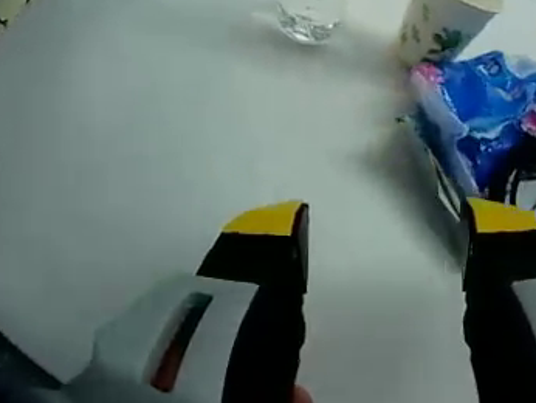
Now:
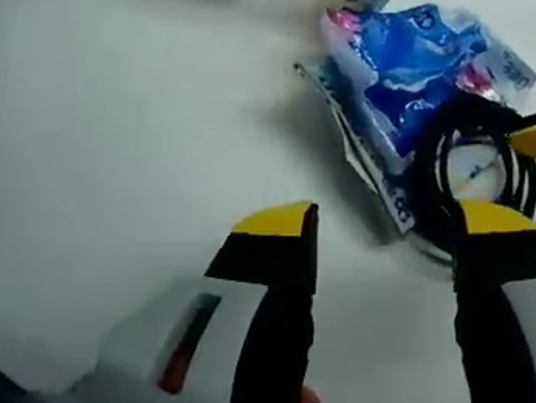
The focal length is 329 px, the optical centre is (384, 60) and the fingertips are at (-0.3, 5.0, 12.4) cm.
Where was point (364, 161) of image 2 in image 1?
[452, 199]
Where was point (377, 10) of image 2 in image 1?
[452, 59]
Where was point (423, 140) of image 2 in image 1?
[495, 177]
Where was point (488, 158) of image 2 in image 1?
out of view
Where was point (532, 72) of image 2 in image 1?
out of view
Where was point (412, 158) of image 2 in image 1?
[487, 194]
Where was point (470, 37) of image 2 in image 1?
[533, 84]
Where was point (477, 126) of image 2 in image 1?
out of view
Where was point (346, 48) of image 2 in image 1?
[435, 101]
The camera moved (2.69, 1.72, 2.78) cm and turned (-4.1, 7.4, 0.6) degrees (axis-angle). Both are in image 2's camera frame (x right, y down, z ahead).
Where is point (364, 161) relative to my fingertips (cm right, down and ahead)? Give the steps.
Same point in image 1: (452, 199)
Lens distortion: too large to triangulate
Estimated depth ≈ 16.0 cm
Right of the camera ≈ -1.0 cm
Down from the camera ≈ 5.1 cm
Offset = (right, down, depth) − fingertips = (-1.0, 5.1, 16.0) − (-0.3, 5.0, 12.4) = (-0.7, 0.1, 3.6) cm
Between the fingers? no
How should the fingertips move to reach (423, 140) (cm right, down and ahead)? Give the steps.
Same point in image 1: (495, 177)
Lens distortion: too large to triangulate
Estimated depth ≈ 17.9 cm
Right of the camera = (x − centre x) × depth / focal length = (423 − 384) × 17.9 / 329 = 2.1 cm
Down from the camera = (y − centre y) × depth / focal length = (140 − 60) × 17.9 / 329 = 4.4 cm
Offset = (right, down, depth) − fingertips = (2.1, 4.4, 17.9) − (-0.3, 5.0, 12.4) = (2.4, -0.6, 5.5) cm
Between the fingers? no
